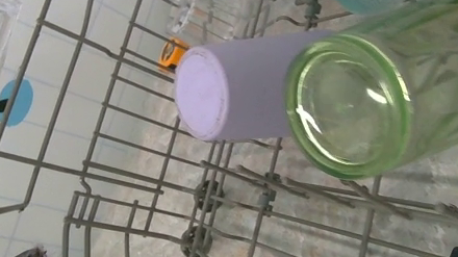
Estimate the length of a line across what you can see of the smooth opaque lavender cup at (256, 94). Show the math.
Actual size ≈ 6.6 cm
Endpoints: (249, 38), (262, 137)
Apparent size = sqrt((262 - 249)^2 + (137 - 38)^2) = 100 px
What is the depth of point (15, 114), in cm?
68.1
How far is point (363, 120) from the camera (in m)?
0.160
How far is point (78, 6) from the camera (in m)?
0.731
